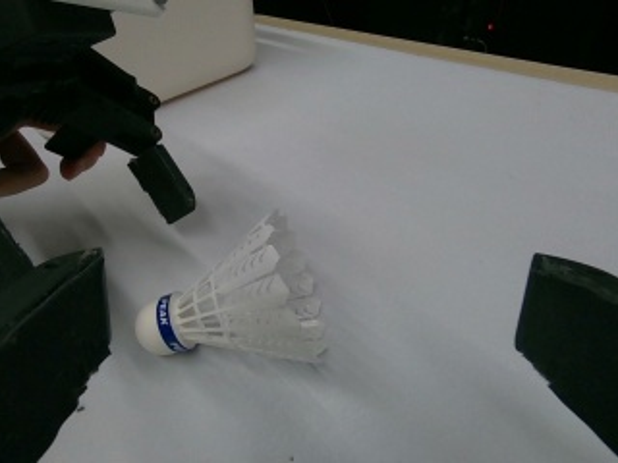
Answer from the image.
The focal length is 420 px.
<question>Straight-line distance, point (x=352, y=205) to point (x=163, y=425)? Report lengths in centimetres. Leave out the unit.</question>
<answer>16.3</answer>
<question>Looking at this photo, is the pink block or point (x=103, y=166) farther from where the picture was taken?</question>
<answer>Not in frame</answer>
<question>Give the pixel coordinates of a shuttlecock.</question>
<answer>(x=248, y=298)</answer>
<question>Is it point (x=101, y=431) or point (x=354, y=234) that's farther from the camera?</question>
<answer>point (x=354, y=234)</answer>
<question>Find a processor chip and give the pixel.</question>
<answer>No processor chip in view</answer>
